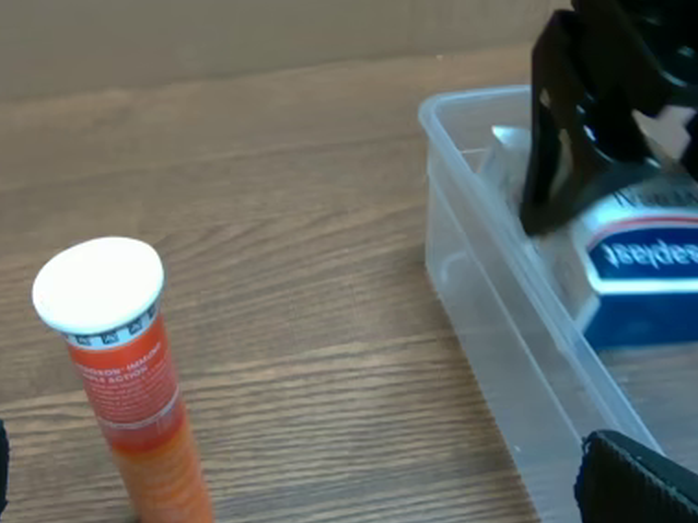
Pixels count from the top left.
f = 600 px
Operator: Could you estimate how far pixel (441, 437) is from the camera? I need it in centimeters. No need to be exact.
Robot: Looks like 28 centimeters.
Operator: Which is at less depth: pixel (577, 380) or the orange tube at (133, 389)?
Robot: The orange tube at (133, 389).
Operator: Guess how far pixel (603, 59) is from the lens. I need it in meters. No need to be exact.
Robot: The camera is 0.20 meters from pixel (603, 59).
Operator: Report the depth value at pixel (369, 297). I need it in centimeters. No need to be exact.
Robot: I'd say 34 centimeters.
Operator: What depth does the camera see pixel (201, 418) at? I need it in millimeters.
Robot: About 278 millimeters from the camera.
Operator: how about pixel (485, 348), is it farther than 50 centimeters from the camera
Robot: No.
